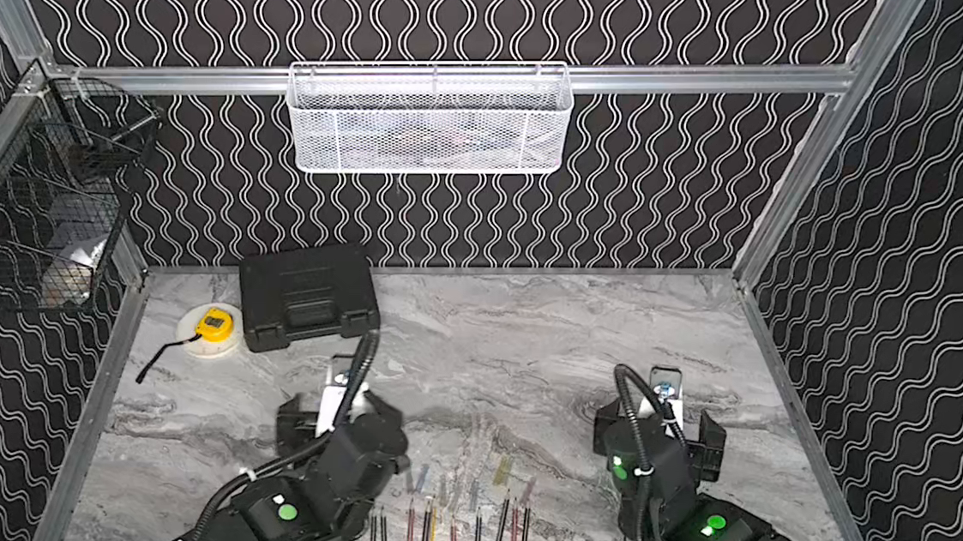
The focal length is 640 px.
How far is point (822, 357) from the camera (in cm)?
103.5
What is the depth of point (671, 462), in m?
0.59
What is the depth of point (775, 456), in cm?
97.8
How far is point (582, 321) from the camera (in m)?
1.16
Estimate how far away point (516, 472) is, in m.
0.97
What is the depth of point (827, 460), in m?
1.03
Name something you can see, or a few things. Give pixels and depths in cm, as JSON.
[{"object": "black plastic tool case", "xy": [285, 295], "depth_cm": 111.8}]
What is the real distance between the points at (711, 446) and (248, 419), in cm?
67.2
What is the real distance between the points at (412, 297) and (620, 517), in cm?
63.9
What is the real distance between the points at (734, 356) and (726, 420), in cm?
14.2
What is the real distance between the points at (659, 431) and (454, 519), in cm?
39.0
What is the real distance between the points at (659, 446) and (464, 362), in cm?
51.3
